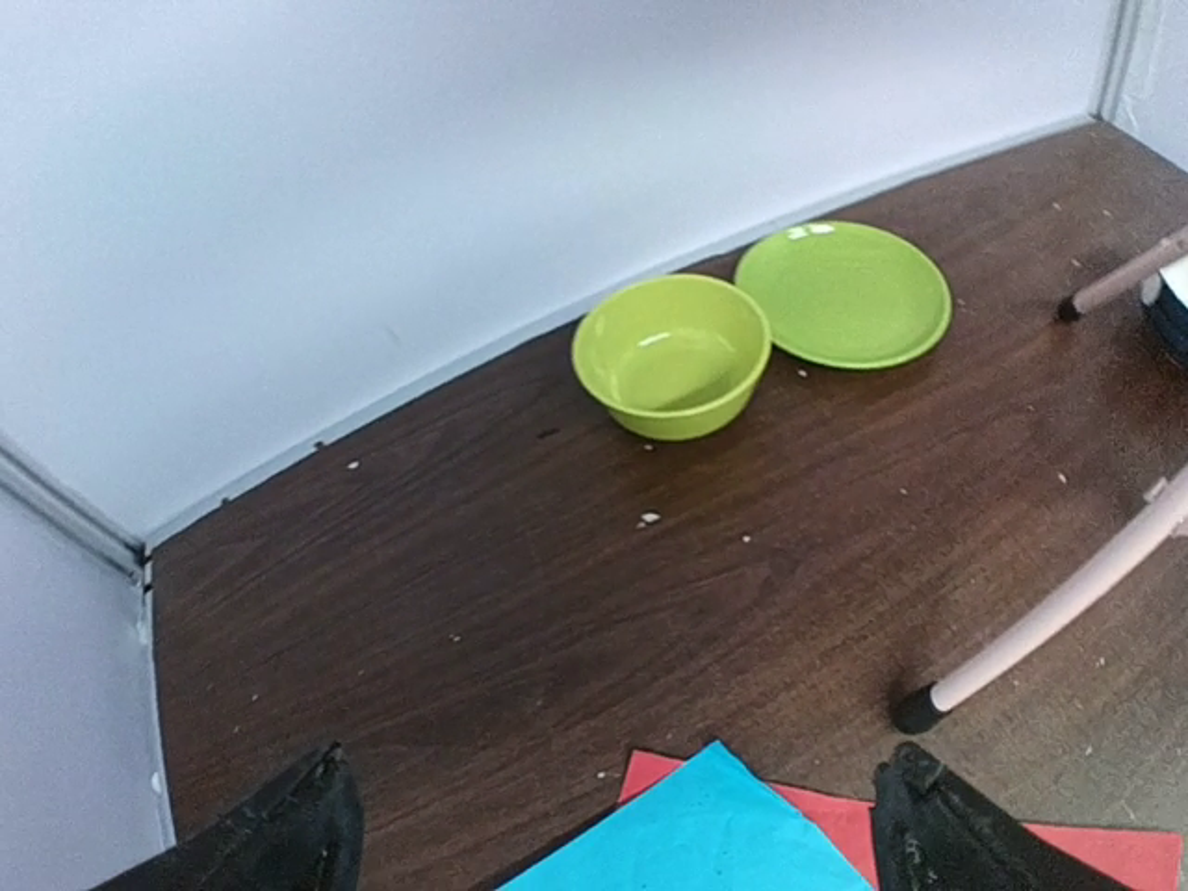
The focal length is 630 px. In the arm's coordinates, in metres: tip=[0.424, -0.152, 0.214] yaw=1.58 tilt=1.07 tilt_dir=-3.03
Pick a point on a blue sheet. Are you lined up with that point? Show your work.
Blue sheet: at (708, 826)
Going straight down, the gripper lands at: (695, 836)
Offset right in the picture ≈ 0.006 m
Offset up in the picture ≈ 0.004 m
Picture right, in the arm's axes = (cos(yaw), sin(yaw)) = (cos(1.58), sin(1.58)) = (-0.009, 1.000)
Picture up, in the arm's axes = (-sin(yaw), cos(yaw)) = (-1.000, -0.009)
Move = offset right · picture right + offset up · picture up = 0.006 · (-0.009, 1.000) + 0.004 · (-1.000, -0.009) = (-0.004, 0.006) m
New position = tip + move = (0.424, -0.152) + (-0.004, 0.006) = (0.420, -0.146) m
Distance to move = √((-0.004)² + 0.006²) = 0.007 m
Lined up (within 0.02 m)? 0.007 < 0.02, so yes
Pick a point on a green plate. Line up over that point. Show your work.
Green plate: at (851, 297)
Going straight down, the gripper lands at: (695, 836)
Offset right in the picture ≈ 0.132 m
Offset up in the picture ≈ 0.326 m
Picture right, in the arm's axes = (cos(yaw), sin(yaw)) = (cos(1.58), sin(1.58)) = (-0.009, 1.000)
Picture up, in the arm's axes = (-sin(yaw), cos(yaw)) = (-1.000, -0.009)
Move = offset right · picture right + offset up · picture up = 0.132 · (-0.009, 1.000) + 0.326 · (-1.000, -0.009) = (-0.327, 0.129) m
New position = tip + move = (0.424, -0.152) + (-0.327, 0.129) = (0.097, -0.023) m
Distance to move = √((-0.327)² + 0.129²) = 0.352 m
Lined up before moving (within 0.02 m)? 0.352 ≥ 0.02, so no
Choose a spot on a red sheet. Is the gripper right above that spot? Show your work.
Red sheet: at (843, 821)
Going straight down, the gripper lands at: (695, 836)
Offset right in the picture ≈ 0.069 m
Offset up in the picture ≈ 0.001 m
Picture right, in the arm's axes = (cos(yaw), sin(yaw)) = (cos(1.58), sin(1.58)) = (-0.009, 1.000)
Picture up, in the arm's axes = (-sin(yaw), cos(yaw)) = (-1.000, -0.009)
Move = offset right · picture right + offset up · picture up = 0.069 · (-0.009, 1.000) + 0.001 · (-1.000, -0.009) = (-0.002, 0.069) m
New position = tip + move = (0.424, -0.152) + (-0.002, 0.069) = (0.422, -0.083) m
Distance to move = √((-0.002)² + 0.069²) = 0.069 m
Lined up (within 0.02 m)? 0.069 ≥ 0.02, so no
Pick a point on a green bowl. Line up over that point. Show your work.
Green bowl: at (671, 353)
Going straight down, the gripper lands at: (695, 836)
Offset right in the picture ≈ 0.002 m
Offset up in the picture ≈ 0.278 m
Picture right, in the arm's axes = (cos(yaw), sin(yaw)) = (cos(1.58), sin(1.58)) = (-0.009, 1.000)
Picture up, in the arm's axes = (-sin(yaw), cos(yaw)) = (-1.000, -0.009)
Move = offset right · picture right + offset up · picture up = 0.002 · (-0.009, 1.000) + 0.278 · (-1.000, -0.009) = (-0.278, -0.001) m
New position = tip + move = (0.424, -0.152) + (-0.278, -0.001) = (0.146, -0.153) m
Distance to move = √((-0.278)² + (-0.001)²) = 0.278 m
Lined up before moving (within 0.02 m)? 0.278 ≥ 0.02, so no
